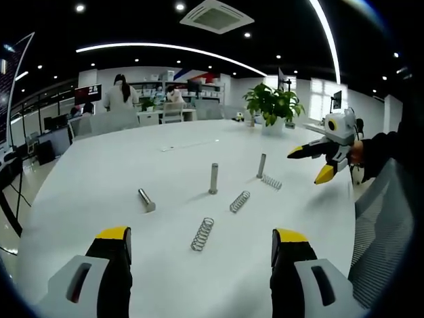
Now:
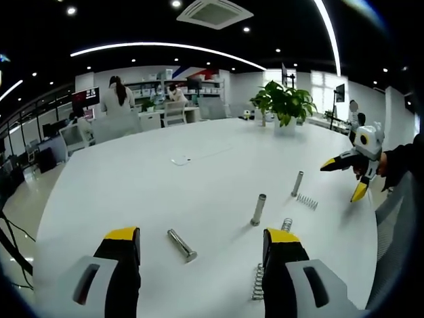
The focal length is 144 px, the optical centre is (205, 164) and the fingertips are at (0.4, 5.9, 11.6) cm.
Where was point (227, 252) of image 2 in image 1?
[182, 209]
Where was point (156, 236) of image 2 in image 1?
[130, 196]
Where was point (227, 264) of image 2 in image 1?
[180, 217]
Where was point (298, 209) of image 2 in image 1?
[261, 187]
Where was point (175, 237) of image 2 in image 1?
[142, 194]
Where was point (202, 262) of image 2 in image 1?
[160, 213]
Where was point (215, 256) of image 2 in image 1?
[171, 210]
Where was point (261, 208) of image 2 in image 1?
[216, 177]
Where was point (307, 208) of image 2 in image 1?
[270, 187]
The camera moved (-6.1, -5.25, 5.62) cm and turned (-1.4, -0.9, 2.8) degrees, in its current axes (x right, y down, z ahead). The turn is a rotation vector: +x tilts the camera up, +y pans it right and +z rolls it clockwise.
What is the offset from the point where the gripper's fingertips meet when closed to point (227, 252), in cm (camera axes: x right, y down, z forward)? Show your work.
In image 1: (182, 209)
Lens distortion: too large to triangulate
Estimated depth ≈ 17.1 cm
Right of the camera ≈ 3.1 cm
Down from the camera ≈ 12.3 cm
Offset = (right, down, depth) − fingertips = (3.1, 12.3, 17.1) − (0.4, 5.9, 11.6) = (2.7, 6.4, 5.5) cm
Between the fingers? no
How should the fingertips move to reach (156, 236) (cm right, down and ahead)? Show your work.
In image 1: (130, 196)
Lens distortion: too large to triangulate
Estimated depth ≈ 19.6 cm
Right of the camera ≈ -7.6 cm
Down from the camera ≈ 11.3 cm
Offset = (right, down, depth) − fingertips = (-7.6, 11.3, 19.6) − (0.4, 5.9, 11.6) = (-8.0, 5.4, 8.0) cm
Between the fingers? no
